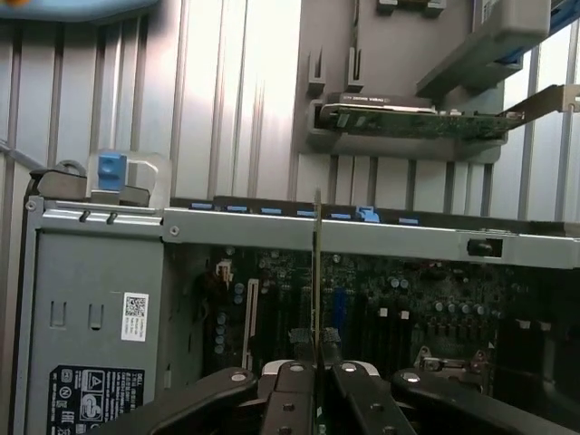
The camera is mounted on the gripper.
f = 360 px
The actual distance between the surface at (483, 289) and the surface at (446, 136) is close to 15.2 cm.
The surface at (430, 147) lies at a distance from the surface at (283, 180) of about 15.1 cm.
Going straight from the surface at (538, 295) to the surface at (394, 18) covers 30.8 cm.
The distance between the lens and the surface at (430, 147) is 35.6 cm.
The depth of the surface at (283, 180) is 35.3 cm.
